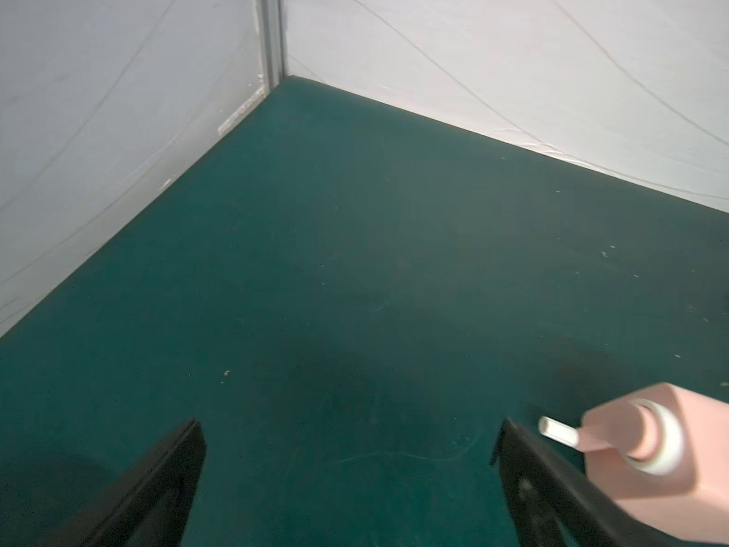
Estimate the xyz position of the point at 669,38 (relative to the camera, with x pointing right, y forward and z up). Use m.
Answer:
(0.317, 0.333, 0.230)

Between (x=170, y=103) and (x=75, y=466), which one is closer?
(x=75, y=466)

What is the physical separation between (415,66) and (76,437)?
503mm

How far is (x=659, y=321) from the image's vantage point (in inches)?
11.62

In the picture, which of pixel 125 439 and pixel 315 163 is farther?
pixel 315 163

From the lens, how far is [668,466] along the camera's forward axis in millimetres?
162

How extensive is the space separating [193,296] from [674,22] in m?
0.529

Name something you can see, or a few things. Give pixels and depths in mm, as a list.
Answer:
- back pink sharpener (700, 456): 157 mm

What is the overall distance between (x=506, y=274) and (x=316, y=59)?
0.404 metres

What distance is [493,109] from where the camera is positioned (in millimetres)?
430

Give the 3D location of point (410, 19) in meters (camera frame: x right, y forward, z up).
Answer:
(0.058, 0.392, 0.305)

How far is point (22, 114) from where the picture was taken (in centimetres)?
21.5

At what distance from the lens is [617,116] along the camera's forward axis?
39.2 centimetres

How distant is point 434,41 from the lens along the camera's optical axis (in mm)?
400

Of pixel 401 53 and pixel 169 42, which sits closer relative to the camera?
pixel 169 42

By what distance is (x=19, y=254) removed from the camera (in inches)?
9.44

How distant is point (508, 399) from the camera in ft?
0.771

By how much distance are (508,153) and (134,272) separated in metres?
0.454
